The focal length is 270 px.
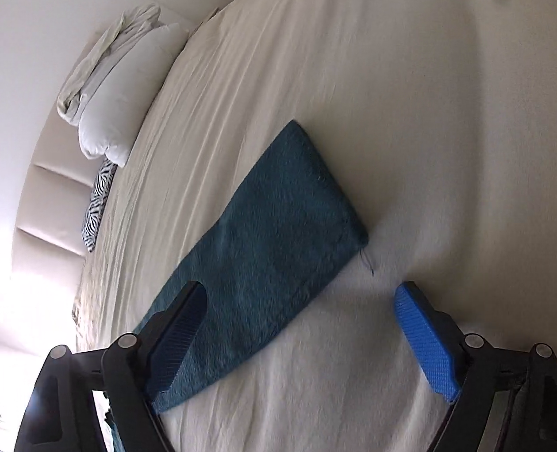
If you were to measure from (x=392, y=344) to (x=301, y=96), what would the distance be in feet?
0.541

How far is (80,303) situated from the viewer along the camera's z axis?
1.447 metres

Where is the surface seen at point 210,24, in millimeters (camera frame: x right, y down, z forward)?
(-220, -591, 637)

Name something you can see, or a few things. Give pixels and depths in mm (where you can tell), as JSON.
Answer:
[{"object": "headboard", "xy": [43, 200]}, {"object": "bed", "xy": [462, 102], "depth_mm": 93}]

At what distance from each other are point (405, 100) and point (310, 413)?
0.160 metres

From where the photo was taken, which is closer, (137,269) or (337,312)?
(337,312)

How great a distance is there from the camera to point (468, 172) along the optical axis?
87 mm

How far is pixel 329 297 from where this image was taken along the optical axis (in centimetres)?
12.1

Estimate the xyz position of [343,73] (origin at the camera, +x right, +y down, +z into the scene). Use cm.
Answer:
(4.0, -9.9, 15.6)

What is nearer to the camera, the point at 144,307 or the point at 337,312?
the point at 337,312

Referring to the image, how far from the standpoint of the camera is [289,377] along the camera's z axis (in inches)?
4.80

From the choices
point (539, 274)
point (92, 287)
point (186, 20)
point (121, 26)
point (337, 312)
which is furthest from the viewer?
point (186, 20)

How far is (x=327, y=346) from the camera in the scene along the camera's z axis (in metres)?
0.114

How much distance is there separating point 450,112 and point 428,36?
61mm

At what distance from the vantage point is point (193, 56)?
22.83 inches

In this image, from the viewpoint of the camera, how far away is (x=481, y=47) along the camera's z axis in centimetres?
8.6

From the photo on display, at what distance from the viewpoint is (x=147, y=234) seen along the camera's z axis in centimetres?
38.5

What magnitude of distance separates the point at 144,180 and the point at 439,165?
0.519 meters
